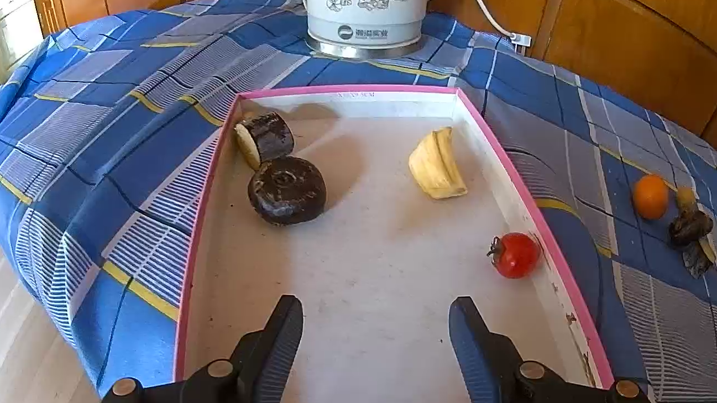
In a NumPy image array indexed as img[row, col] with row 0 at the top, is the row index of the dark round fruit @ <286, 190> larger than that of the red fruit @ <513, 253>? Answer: no
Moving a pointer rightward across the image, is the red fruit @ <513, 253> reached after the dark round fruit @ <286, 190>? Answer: yes
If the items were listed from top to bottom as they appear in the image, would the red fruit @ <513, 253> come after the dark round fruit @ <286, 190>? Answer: yes
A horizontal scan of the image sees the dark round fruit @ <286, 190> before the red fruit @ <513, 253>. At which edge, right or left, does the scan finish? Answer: right
